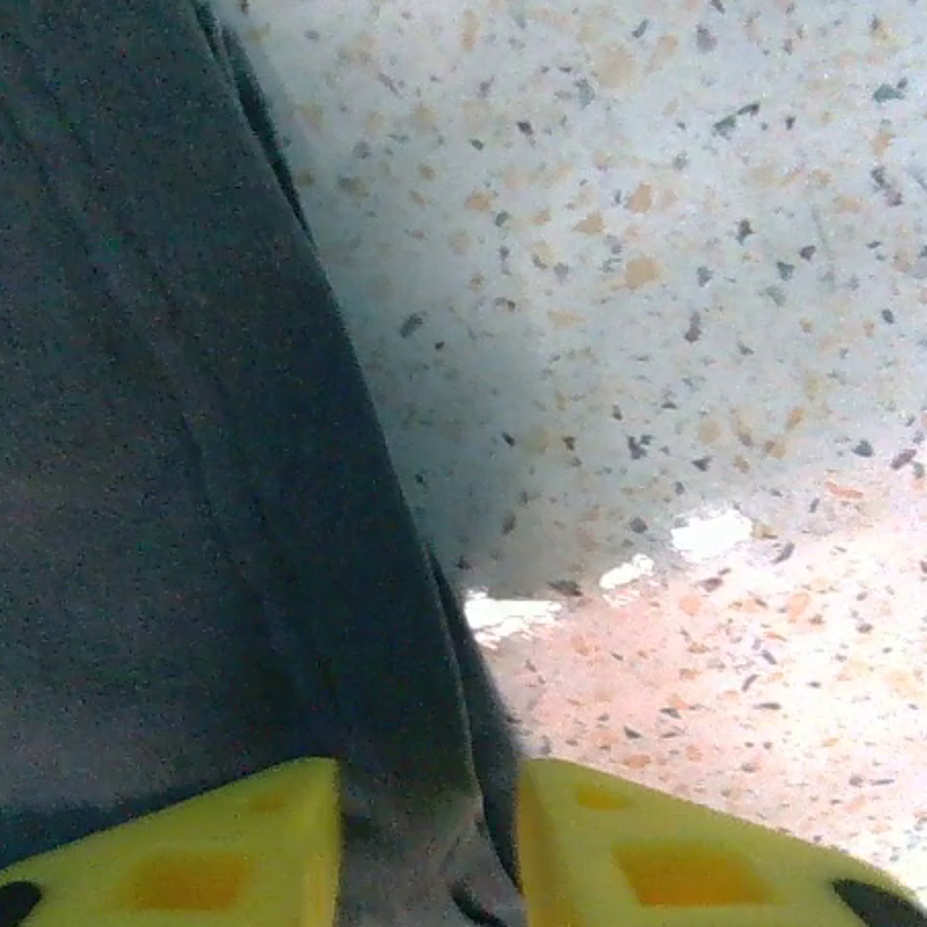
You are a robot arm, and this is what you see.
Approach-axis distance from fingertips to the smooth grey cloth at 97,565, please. 2 centimeters
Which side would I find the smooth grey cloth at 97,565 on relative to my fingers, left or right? left
